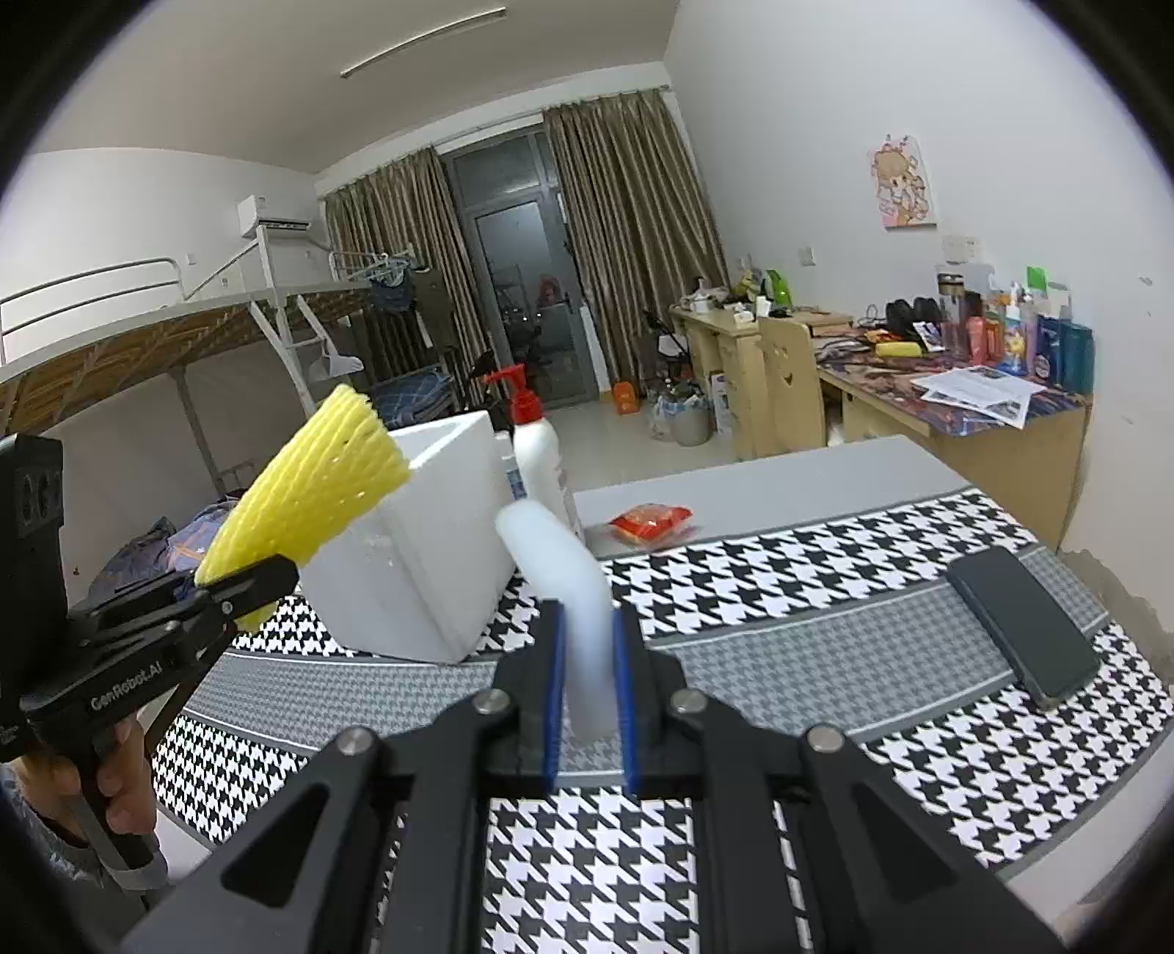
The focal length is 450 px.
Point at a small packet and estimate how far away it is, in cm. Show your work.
Position in the image: (646, 525)
Edge pixels: (619, 538), (681, 507)
Apparent size = √((681 − 619)² + (538 − 507)²) = 69 px
True size ≈ 7.0 cm
Depth = focal length × true size / apparent size = 450 × 7.0 / 69 = 45.7 cm
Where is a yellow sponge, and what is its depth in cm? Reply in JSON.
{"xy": [340, 465], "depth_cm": 16.7}
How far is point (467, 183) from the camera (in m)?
3.193
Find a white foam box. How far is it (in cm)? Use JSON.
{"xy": [413, 581], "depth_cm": 30.5}
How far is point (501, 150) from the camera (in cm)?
305.8
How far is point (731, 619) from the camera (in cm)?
32.4
